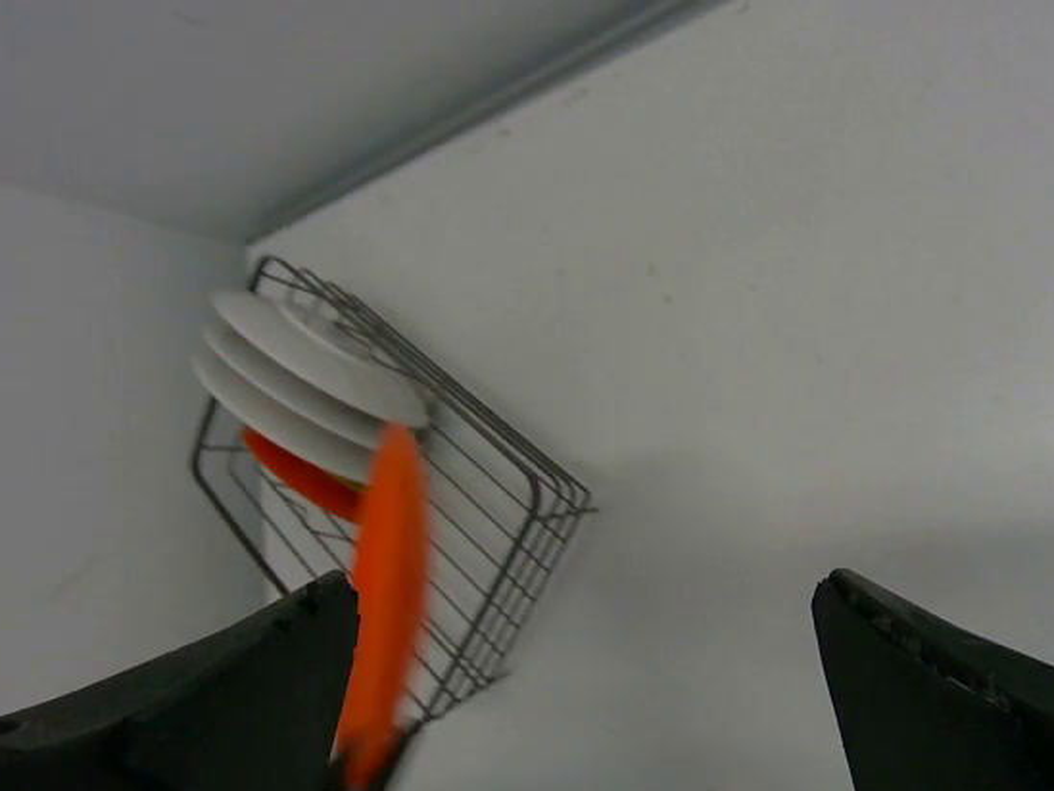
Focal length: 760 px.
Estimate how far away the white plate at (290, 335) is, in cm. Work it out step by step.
Actual size ~ 18.5 cm
Edge pixels: (219, 292), (427, 417)
Size in pixels = sqrt((427 - 219)**2 + (417 - 292)**2) = 243 px
Depth = focal length * actual size / size in pixels = 760 * 18.5 / 243 = 57.9 cm
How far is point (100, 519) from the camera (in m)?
0.84
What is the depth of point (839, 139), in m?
0.50
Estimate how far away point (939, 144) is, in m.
0.47
